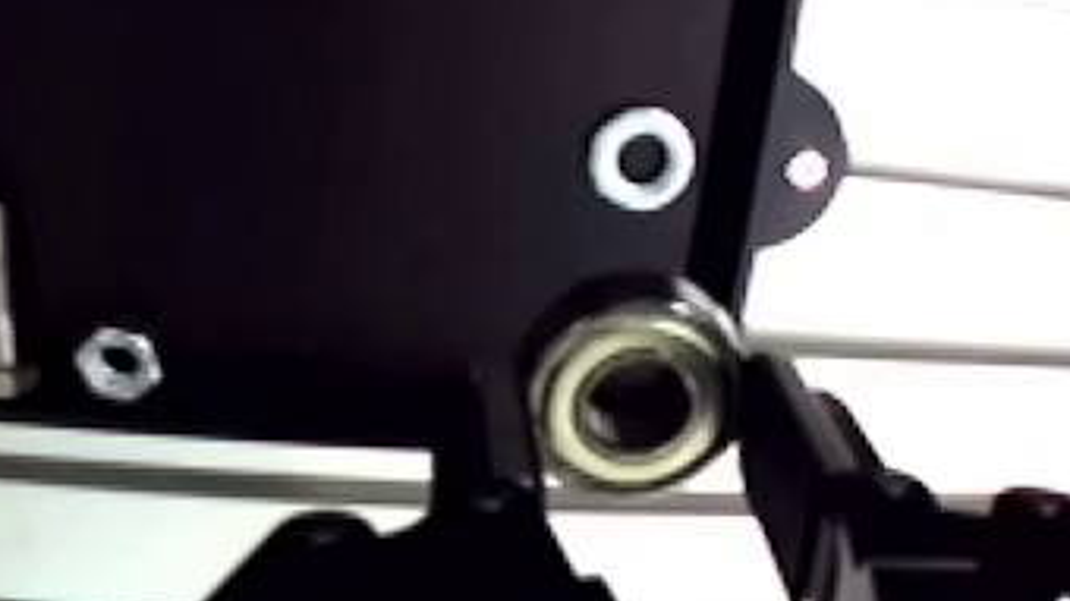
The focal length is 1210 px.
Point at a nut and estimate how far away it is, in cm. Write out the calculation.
Location: (121, 357)
Opposite edges: (73, 366), (162, 366)
Apparent size = 162 - 73 = 89 px
Physical size ~ 2.1 cm
Distance from the camera = focal length * physical size / apparent size = 1210 * 2.1 / 89 = 28.6 cm
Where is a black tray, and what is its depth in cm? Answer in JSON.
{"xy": [325, 26], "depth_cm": 25.9}
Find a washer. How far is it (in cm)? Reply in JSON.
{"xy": [637, 158], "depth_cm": 27.4}
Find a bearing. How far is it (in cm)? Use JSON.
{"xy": [637, 391], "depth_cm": 17.9}
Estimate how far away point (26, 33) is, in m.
0.255
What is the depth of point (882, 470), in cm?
13.9
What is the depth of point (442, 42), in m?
0.262
